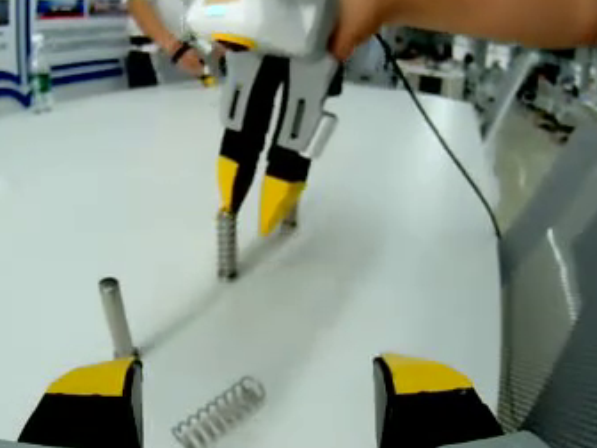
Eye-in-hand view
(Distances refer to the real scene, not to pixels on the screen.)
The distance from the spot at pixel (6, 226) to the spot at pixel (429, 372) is 40 centimeters.
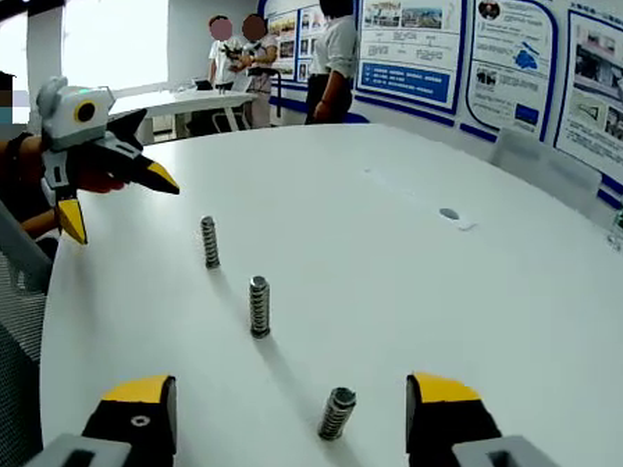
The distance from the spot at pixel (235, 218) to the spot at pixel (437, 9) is 246 centimeters.
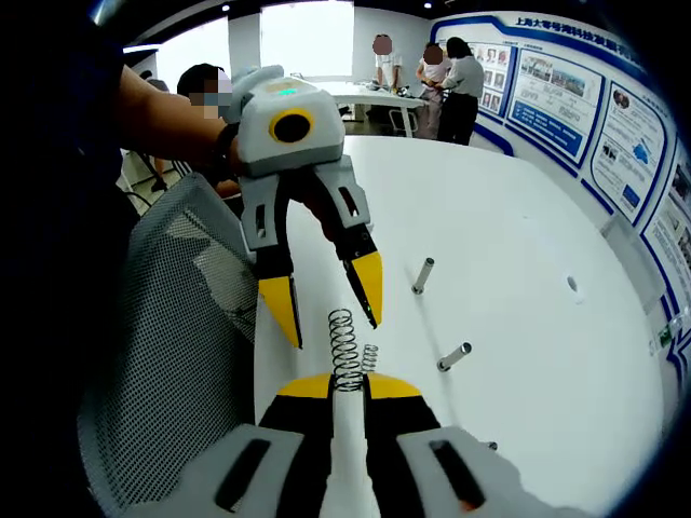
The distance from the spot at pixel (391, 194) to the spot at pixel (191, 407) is 48 centimeters.
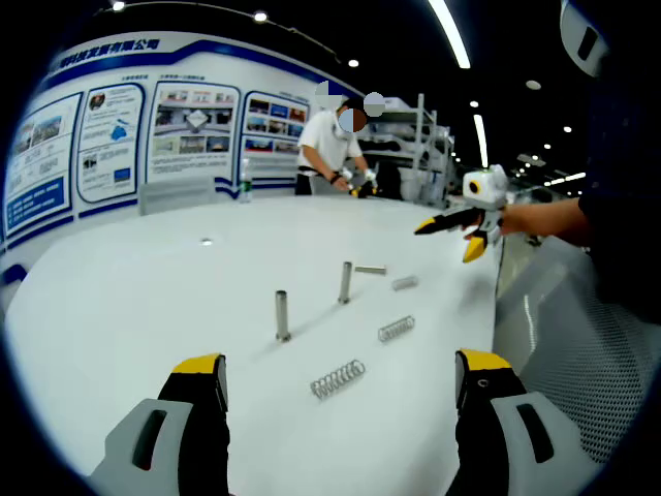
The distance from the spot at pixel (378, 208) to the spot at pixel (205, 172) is 172 centimeters.
